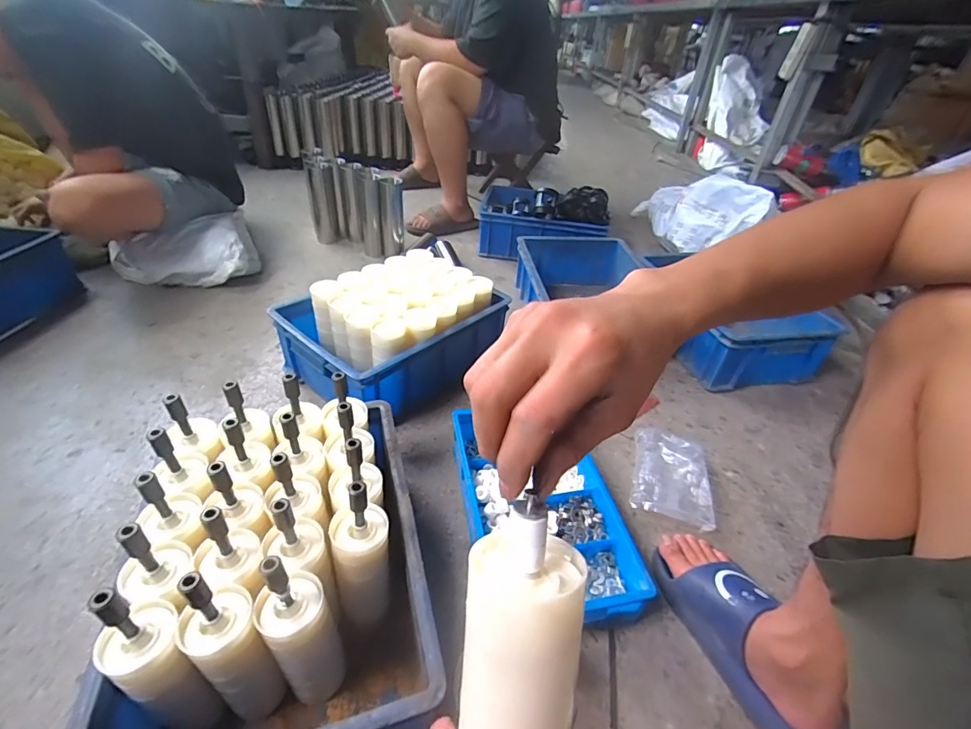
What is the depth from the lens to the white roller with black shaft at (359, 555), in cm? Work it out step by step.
Edge pixels: (358, 480), (360, 629)
Actual size across the view ≈ 16.5 cm
Size in pixels = √((360 - 358)² + (629 - 480)²) = 149 px
Focal length ≈ 460 px
Depth = focal length × actual size / size in pixels = 460 × 16.5 / 149 = 50.9 cm
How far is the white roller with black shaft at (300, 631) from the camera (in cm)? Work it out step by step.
Edge pixels: (271, 555), (324, 703)
Actual size across the view ≈ 15.6 cm
Size in pixels = √((324 - 271)² + (703 - 555)²) = 157 px
Depth = focal length × actual size / size in pixels = 460 × 15.6 / 157 = 45.7 cm
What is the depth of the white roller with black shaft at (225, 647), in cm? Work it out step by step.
Edge pixels: (194, 571), (256, 722)
Actual size across the view ≈ 15.5 cm
Size in pixels = √((256 - 194)² + (722 - 571)²) = 163 px
Depth = focal length × actual size / size in pixels = 460 × 15.5 / 163 = 43.7 cm
